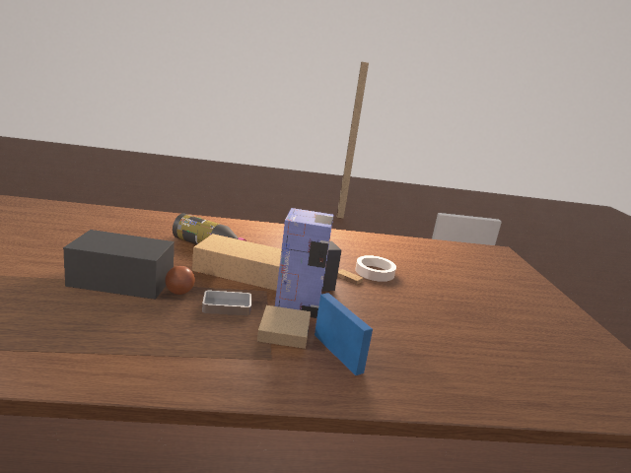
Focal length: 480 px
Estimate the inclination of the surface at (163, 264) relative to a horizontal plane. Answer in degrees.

90

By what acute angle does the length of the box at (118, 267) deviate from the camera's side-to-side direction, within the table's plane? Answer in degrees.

3

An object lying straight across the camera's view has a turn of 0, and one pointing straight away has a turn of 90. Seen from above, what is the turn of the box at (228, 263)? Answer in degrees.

14

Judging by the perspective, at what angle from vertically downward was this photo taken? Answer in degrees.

70

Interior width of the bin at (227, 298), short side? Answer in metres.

0.05

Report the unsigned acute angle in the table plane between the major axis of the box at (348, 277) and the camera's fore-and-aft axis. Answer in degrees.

56

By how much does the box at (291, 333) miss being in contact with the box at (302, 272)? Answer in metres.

0.02

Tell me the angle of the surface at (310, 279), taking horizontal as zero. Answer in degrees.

90

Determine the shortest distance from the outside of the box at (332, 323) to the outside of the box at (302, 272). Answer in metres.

0.05

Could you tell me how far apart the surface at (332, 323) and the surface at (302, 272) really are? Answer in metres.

0.13

